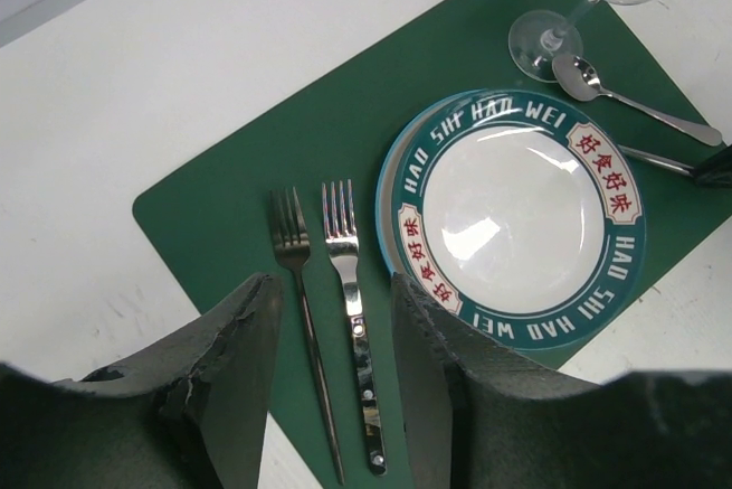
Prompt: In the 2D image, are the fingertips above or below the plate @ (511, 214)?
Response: below

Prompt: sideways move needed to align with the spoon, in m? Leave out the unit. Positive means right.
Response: 0.22

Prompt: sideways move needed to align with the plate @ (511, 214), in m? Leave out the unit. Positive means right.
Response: 0.14

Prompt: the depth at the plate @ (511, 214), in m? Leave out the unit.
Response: 0.37

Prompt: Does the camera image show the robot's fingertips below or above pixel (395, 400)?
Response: above

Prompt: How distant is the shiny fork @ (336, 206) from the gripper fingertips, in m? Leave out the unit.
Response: 0.23

